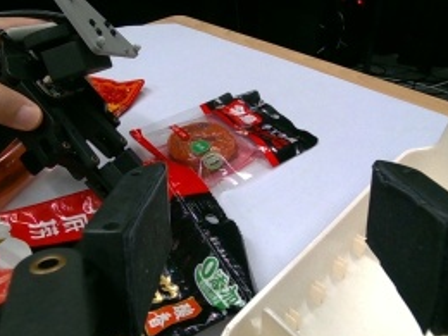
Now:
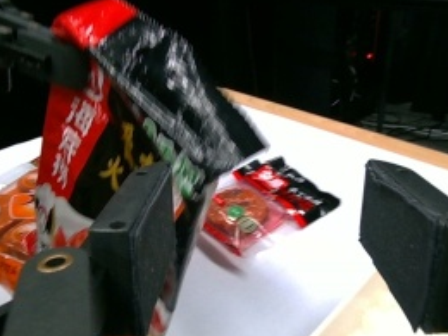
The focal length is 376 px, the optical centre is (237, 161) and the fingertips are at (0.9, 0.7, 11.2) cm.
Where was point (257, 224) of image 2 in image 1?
[224, 161]
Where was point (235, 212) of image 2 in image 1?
[199, 147]
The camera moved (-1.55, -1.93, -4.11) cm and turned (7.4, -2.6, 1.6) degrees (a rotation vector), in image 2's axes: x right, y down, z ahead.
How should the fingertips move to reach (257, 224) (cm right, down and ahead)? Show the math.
Same point in image 1: (224, 161)
Lens distortion: small
With the camera's turn undone = (224, 161) rotated by (-7.4, 2.6, -1.6) degrees = (242, 210)
Disparity in x = 242 - 257 = -15 px
Pixels from centre = 242 - 237 = 5 px
Depth = (focal length * move right - pixels from centre * move ahead) / disparity = (376 * (-1.55) - 5 * (-4.11)) / (-15) = (-582.8 - (-20.55)) / (-15) = -562.25 / (-15) = 37.5 cm
Right of the camera = (x - centre x) * depth / focal length = (257 - 237) * 37.5 / 376 = 2.0 cm
Down from the camera = (y - centre y) * depth / focal length = (224 - 161) * 37.5 / 376 = 6.3 cm
Offset = (right, down, depth) - fingertips = (2.0, 6.3, 37.5) - (0.9, 0.7, 11.2) = (1.1, 5.6, 26.3) cm
Between the fingers? no
